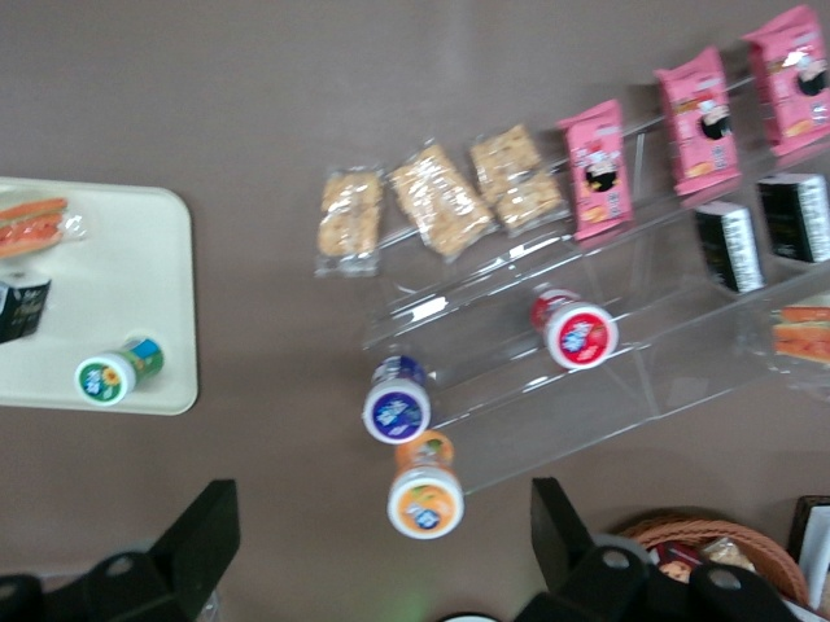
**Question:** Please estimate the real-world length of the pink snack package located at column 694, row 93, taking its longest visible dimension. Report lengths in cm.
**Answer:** approx. 11.9 cm

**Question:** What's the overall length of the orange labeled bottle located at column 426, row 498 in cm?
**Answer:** approx. 8.8 cm

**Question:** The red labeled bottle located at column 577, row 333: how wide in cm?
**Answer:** approx. 5.5 cm

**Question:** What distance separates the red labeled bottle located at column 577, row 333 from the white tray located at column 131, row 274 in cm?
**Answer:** approx. 49.0 cm

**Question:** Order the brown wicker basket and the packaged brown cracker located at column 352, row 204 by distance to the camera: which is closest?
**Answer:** the packaged brown cracker

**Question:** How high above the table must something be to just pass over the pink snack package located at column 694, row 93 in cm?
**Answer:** approx. 6.7 cm

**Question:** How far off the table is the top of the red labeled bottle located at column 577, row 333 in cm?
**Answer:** approx. 17.1 cm

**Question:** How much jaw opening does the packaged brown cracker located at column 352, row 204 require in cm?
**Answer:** approx. 5.9 cm

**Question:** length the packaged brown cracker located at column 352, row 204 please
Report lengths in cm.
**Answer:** approx. 11.3 cm

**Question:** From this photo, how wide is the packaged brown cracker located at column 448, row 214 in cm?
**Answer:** approx. 6.8 cm

